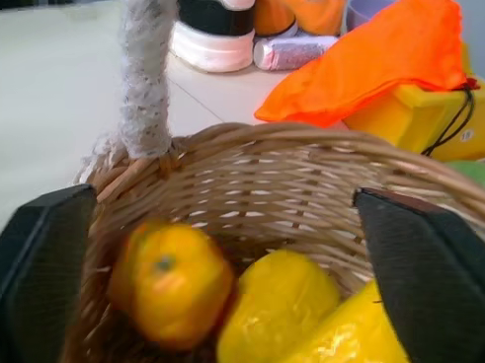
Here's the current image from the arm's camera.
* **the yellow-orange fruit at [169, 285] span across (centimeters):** 5.1
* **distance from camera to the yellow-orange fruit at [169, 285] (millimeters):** 155
